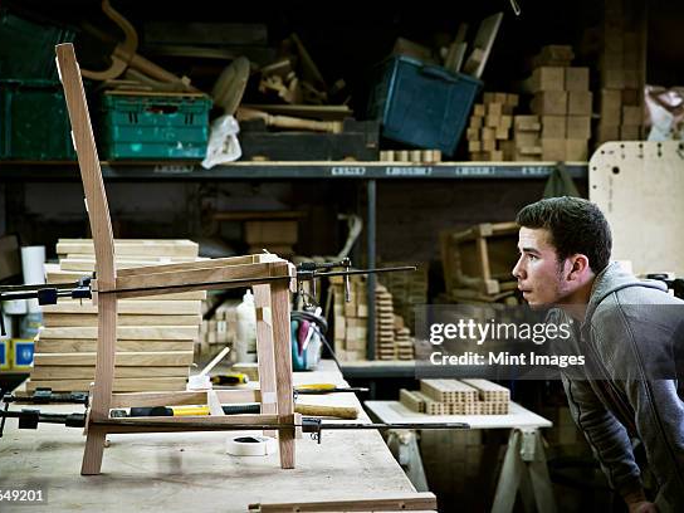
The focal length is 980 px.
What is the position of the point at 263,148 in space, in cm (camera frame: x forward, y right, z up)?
(562, -45, 62)

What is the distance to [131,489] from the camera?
2.37 m

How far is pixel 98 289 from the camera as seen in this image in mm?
2481

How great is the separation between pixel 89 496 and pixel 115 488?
8cm

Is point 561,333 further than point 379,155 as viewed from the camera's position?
No

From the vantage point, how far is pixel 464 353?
5.57 metres

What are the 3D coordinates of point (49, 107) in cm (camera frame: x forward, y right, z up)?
(539, -161, 82)

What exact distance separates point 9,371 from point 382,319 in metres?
2.11

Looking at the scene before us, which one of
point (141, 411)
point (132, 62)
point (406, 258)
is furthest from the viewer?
point (406, 258)

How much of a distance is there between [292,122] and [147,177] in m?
0.91

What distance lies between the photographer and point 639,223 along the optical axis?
5724 mm

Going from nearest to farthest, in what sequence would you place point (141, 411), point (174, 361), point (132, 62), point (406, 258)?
point (141, 411)
point (174, 361)
point (132, 62)
point (406, 258)

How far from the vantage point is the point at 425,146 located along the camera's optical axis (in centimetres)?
588

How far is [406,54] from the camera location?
590cm

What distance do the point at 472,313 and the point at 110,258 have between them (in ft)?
11.5

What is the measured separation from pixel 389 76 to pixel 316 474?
12.2 ft

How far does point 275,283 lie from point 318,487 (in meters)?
0.52

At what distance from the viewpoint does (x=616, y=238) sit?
571cm

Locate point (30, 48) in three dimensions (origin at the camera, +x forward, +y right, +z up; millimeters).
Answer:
(5491, -1746, 1167)

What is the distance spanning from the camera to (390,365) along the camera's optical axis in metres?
5.60

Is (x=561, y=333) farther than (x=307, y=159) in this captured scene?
No

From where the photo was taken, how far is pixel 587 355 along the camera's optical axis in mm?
2964
